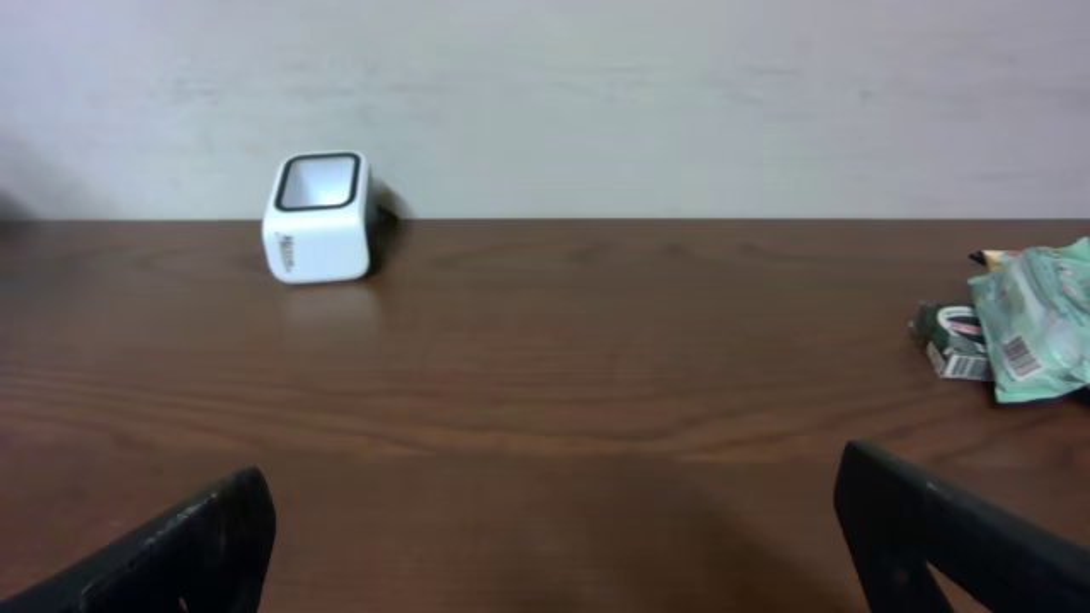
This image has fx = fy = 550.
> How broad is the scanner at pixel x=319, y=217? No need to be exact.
9 centimetres
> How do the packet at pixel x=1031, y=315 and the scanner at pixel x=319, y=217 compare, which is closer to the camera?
The packet
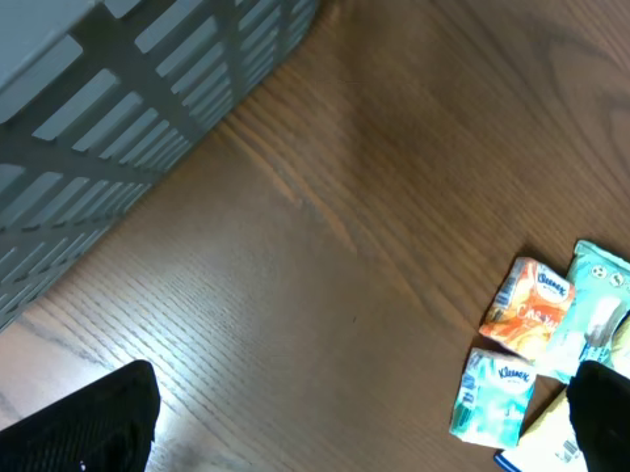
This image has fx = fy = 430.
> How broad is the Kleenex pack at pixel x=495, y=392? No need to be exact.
6 centimetres
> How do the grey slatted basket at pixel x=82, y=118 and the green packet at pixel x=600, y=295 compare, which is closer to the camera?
The grey slatted basket
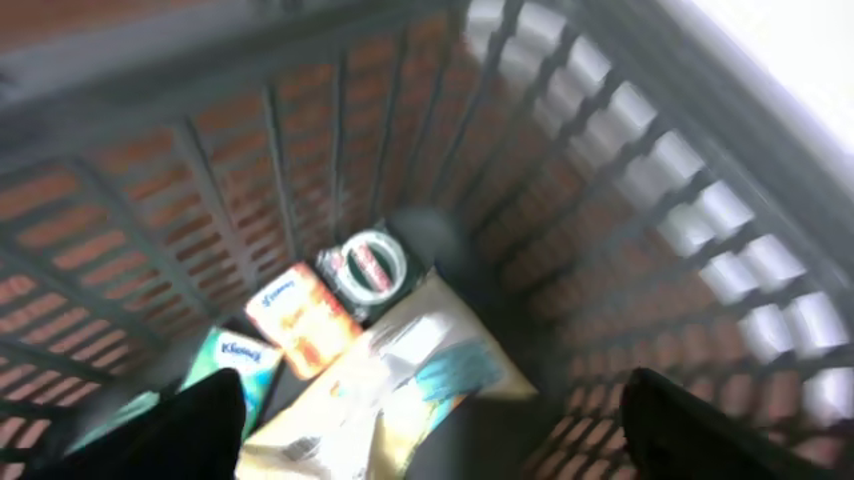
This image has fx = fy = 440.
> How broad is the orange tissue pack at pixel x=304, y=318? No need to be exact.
8 centimetres
